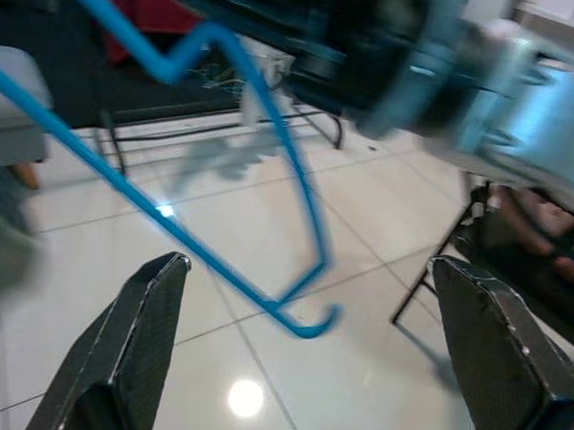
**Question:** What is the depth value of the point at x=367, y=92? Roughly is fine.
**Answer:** Looks like 13 centimeters.

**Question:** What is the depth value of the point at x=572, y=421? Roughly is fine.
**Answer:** Looks like 6 centimeters.

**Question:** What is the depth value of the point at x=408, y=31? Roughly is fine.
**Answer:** Looks like 12 centimeters.

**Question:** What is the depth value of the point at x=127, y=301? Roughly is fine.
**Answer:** Looks like 8 centimeters.

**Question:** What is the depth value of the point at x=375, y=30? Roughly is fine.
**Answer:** Looks like 12 centimeters.

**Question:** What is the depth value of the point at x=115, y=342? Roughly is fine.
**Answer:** Looks like 7 centimeters.

